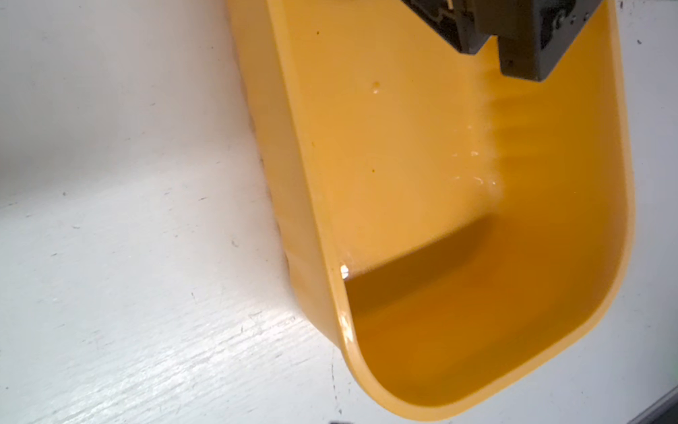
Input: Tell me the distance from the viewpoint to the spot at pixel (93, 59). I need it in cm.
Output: 16.3
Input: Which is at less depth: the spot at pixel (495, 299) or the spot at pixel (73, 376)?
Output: spot at pixel (73, 376)
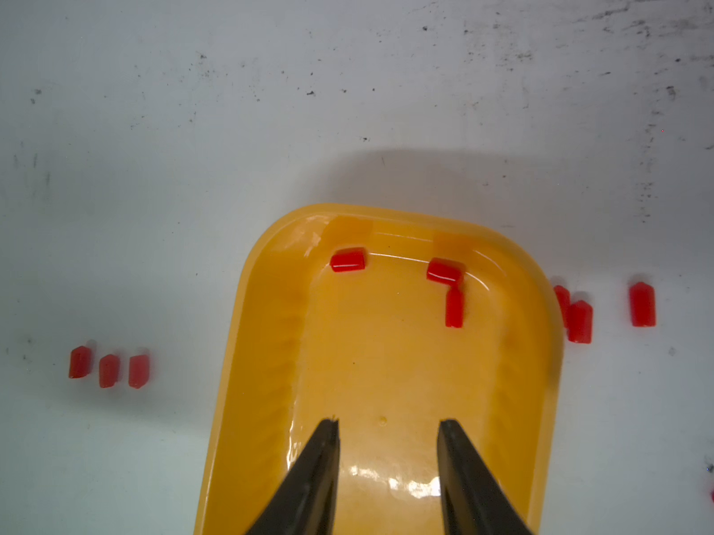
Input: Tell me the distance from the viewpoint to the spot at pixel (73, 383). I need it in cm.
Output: 28.2
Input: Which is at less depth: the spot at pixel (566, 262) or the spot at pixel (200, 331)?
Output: spot at pixel (566, 262)
